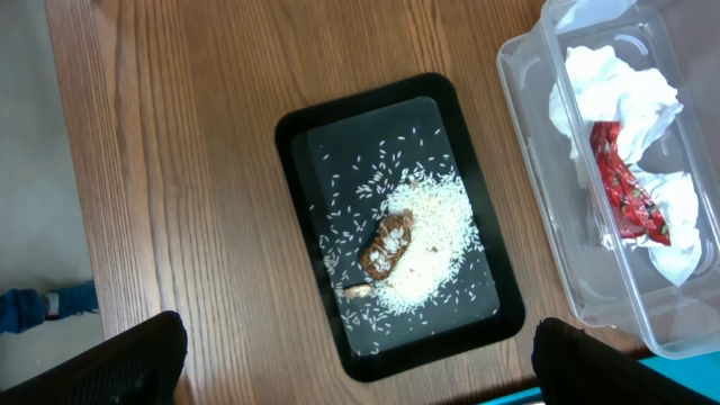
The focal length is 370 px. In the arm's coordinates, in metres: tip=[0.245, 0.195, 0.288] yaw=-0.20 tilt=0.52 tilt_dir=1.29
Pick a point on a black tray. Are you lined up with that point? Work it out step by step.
Black tray: pixel (335, 131)
Where the gripper would land: (347, 253)
Offset right in the image ≈ -0.014 m
Offset up in the image ≈ 0.132 m
Image right, in the arm's axes = (cos(yaw), sin(yaw)) = (cos(-0.20), sin(-0.20)) = (0.980, -0.199)
Image up, in the arm's axes = (-sin(yaw), cos(yaw)) = (0.199, 0.980)
Move = offset right × image right + offset up × image up = -0.014 × (0.980, -0.199) + 0.132 × (0.199, 0.980) = (0.013, 0.132) m
Goal = tip + move = (0.245, 0.195) + (0.013, 0.132) = (0.258, 0.327) m
Distance to move = √(0.013² + 0.132²) = 0.133 m
Lined up (within 0.02 m)? 0.133 ≥ 0.02, so no
